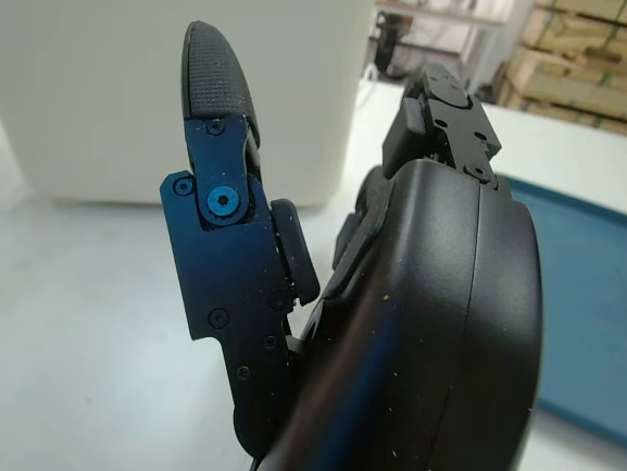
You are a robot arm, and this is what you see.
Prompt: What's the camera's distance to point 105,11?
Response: about 18.4 cm

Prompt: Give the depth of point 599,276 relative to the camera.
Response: about 26.4 cm

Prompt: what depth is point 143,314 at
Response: about 21.0 cm

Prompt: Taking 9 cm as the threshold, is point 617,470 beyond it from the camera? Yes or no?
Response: yes

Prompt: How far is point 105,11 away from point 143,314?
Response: about 18.3 cm

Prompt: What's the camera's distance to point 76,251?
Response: about 24.1 cm

